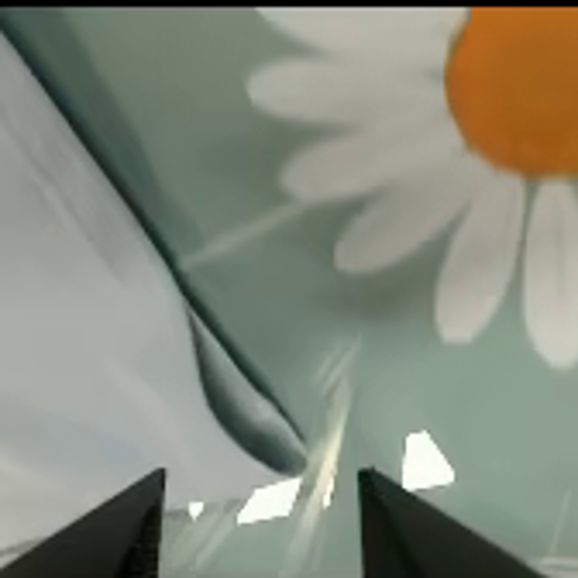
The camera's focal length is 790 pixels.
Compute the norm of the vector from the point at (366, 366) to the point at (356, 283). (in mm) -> around 25 mm
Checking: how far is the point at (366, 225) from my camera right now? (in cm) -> around 18.4 cm
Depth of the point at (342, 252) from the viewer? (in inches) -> around 7.5 in
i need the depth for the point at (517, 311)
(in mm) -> around 180 mm
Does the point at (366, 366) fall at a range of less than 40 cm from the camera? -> yes
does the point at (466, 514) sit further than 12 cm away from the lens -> yes
